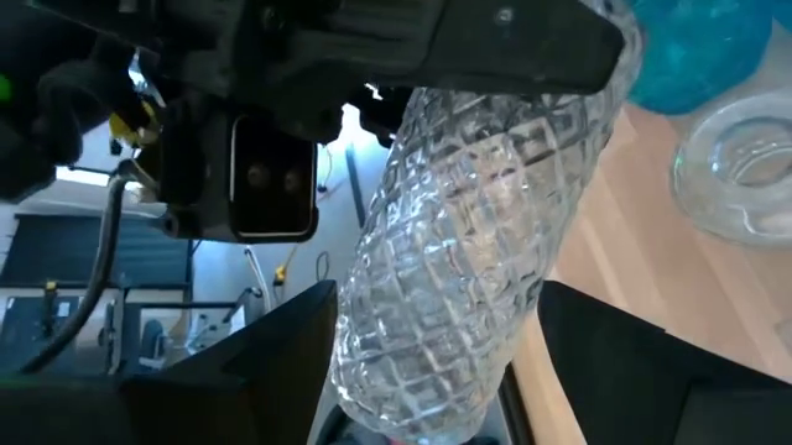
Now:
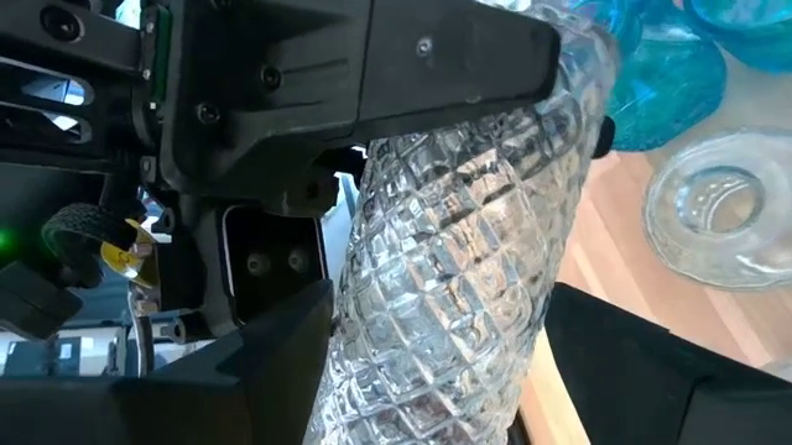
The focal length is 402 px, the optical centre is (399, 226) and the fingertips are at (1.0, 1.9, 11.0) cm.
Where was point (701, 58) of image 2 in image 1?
[750, 11]
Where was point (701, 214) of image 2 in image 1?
[733, 167]
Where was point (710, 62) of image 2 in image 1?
[759, 16]
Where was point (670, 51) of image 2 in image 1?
[715, 5]
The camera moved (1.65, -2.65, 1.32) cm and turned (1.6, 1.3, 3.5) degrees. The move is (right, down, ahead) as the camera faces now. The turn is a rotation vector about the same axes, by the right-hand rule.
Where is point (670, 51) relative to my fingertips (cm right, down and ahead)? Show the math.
Match in image 1: (715, 5)
Lens distortion: small
Corrected for the turn = (715, 5) rotated by (-1.6, -1.3, -3.5) degrees = (683, 5)
Shift in y = 5 - 51 = -46 px
Pixels from centre = 5 - 226 = -221 px
Depth = (focal length * move down - pixels from centre * move ahead) / shift = (402 * (-2.65) - (-221) * 1.32) / (-46) = (-1065.3 - (-291.72)) / (-46) = -773.58 / (-46) = 16.8 cm
Right of the camera ~ 11.4 cm
Down from the camera ~ -7.5 cm
From the fingertips = (right, down, depth) - fingertips = (11.4, -7.5, 16.8) - (1.0, 1.9, 11.0) = (10.4, -9.4, 5.8) cm
Between the fingers? no
